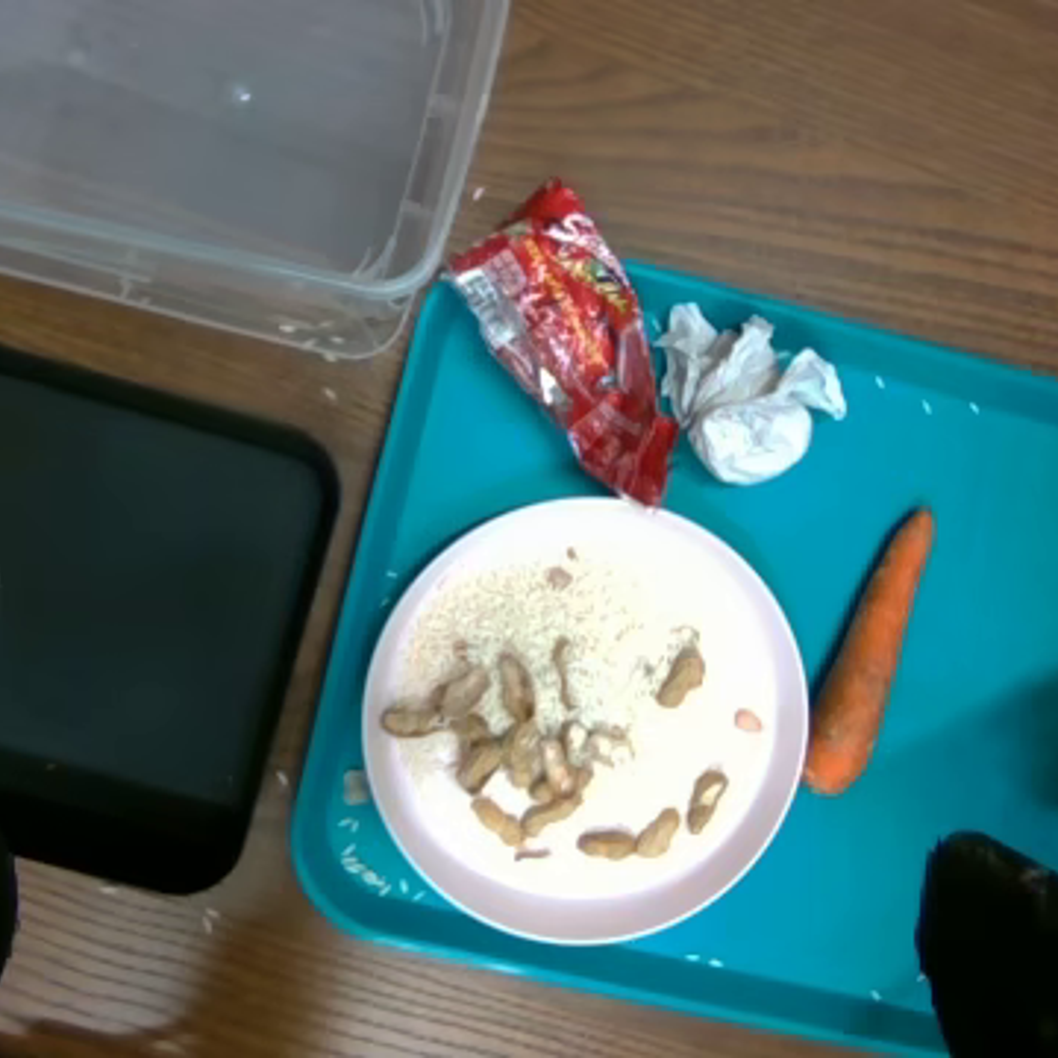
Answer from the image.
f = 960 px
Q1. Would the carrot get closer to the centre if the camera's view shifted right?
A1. yes

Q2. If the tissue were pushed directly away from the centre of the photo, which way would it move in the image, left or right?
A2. right

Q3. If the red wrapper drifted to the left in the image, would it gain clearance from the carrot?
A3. yes

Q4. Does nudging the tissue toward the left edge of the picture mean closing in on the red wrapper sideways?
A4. yes

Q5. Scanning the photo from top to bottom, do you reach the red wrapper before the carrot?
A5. yes

